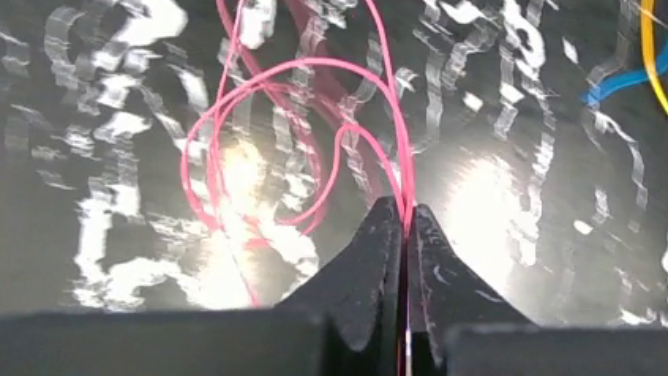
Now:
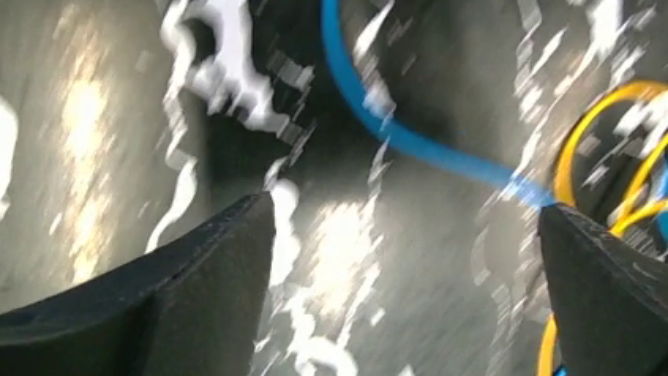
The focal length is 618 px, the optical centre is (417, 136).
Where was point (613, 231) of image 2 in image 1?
out of view
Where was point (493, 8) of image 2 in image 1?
out of view
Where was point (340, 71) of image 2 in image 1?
out of view
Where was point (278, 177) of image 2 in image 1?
out of view
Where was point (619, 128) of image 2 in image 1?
out of view
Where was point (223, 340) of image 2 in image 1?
on the gripper
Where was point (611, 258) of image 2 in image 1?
on the gripper
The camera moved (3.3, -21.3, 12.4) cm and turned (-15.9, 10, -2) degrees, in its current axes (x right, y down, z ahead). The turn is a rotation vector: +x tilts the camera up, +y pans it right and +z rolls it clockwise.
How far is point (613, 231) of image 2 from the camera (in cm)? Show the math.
Match in image 1: out of view, so can't triangulate
Depth: about 19.5 cm
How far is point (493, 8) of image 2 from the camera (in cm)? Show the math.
Match in image 1: out of view, so can't triangulate
Depth: about 16.4 cm
